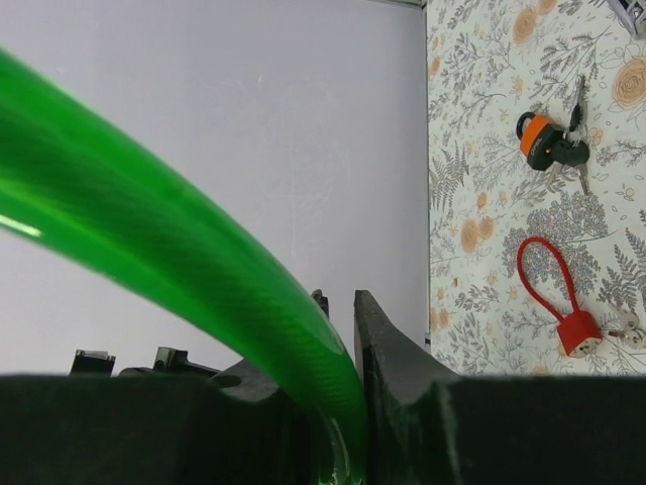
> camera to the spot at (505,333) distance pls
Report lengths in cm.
It's about 51.2 cm away.
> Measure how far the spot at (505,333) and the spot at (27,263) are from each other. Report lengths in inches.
About 26.7 in apart.
